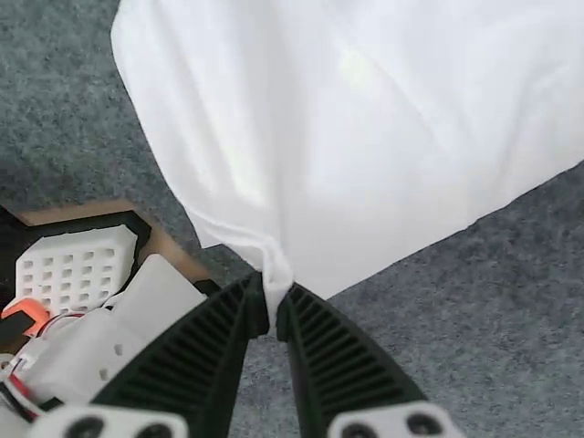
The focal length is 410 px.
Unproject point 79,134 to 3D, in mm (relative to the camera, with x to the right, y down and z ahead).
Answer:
(-102, -39, 190)

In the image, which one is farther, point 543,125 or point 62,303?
point 62,303

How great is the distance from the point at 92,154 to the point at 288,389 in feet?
0.581

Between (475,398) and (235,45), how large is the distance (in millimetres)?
242

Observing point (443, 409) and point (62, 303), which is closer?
point (62, 303)

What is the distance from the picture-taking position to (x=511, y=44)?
0.154 m

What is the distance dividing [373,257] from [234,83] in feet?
0.326

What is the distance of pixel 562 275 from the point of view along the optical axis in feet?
0.691

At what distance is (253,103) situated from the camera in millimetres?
165

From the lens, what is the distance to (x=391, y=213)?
0.184 metres

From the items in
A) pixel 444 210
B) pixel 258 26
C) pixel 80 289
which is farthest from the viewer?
pixel 80 289

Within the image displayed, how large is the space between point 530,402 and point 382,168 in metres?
0.190

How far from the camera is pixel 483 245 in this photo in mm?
205

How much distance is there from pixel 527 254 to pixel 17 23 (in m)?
0.253

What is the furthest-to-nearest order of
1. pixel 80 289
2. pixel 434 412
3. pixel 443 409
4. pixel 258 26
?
pixel 443 409
pixel 80 289
pixel 258 26
pixel 434 412

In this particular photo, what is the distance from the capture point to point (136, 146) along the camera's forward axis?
191mm

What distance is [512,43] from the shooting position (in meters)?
0.154

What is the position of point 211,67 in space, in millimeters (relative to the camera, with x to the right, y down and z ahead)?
(-35, -59, 160)

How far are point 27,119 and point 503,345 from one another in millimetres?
270

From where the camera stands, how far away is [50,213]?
21.1cm

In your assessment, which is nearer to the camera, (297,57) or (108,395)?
(108,395)

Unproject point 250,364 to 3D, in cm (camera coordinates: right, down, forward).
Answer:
(-3.1, 8.8, 25.1)

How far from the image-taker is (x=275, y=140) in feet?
0.562
